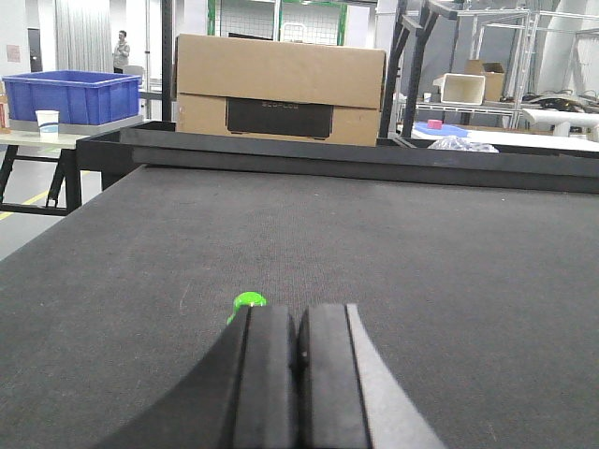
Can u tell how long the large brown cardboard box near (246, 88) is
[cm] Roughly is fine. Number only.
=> 45
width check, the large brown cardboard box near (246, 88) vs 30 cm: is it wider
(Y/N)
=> N
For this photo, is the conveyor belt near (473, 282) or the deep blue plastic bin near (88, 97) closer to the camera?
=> conveyor belt
